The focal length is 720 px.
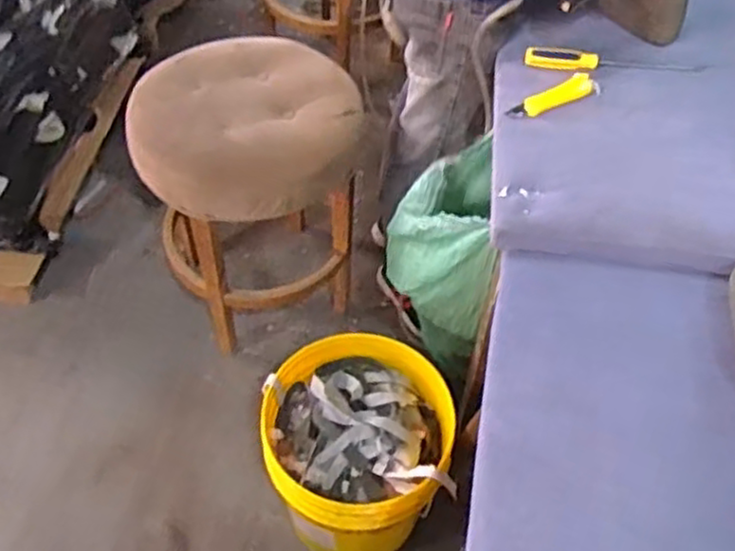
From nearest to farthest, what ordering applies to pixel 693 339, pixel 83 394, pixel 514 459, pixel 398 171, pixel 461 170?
pixel 514 459
pixel 693 339
pixel 461 170
pixel 398 171
pixel 83 394

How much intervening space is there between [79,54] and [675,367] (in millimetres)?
1716

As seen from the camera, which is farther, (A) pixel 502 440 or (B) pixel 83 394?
(B) pixel 83 394

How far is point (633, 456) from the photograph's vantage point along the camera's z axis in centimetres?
78.6

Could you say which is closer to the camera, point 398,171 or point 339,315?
point 398,171

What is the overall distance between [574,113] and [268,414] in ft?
2.347

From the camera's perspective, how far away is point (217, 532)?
1.482 m

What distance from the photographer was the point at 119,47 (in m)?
2.112

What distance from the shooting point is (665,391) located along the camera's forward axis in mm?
841

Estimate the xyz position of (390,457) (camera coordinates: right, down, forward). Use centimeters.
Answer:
(3.9, 30.9, 123.3)

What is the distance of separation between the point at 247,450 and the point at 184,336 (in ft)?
1.150

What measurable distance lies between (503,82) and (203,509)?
40.81 inches

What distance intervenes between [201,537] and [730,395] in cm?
106.7

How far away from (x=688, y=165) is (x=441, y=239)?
395 millimetres

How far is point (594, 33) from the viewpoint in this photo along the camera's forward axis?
3.950 feet

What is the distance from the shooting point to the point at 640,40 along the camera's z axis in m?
1.230

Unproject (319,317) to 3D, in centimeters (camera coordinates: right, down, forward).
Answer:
(-11.9, 10.3, 180.0)

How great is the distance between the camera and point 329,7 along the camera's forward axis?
244.7 centimetres

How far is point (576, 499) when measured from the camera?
2.473ft

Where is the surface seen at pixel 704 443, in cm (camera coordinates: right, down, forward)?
(37.4, 18.6, 80.0)

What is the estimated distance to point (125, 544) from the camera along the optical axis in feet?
4.855

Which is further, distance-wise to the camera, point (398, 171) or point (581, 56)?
point (398, 171)

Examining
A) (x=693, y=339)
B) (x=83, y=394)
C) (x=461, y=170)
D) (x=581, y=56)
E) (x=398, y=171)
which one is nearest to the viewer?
(x=693, y=339)
